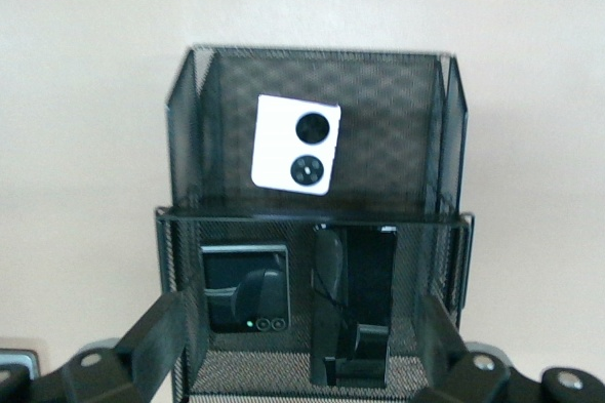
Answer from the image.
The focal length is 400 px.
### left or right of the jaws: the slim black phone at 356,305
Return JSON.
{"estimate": "right"}

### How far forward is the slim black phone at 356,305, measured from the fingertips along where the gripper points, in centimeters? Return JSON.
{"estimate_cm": 18.0}

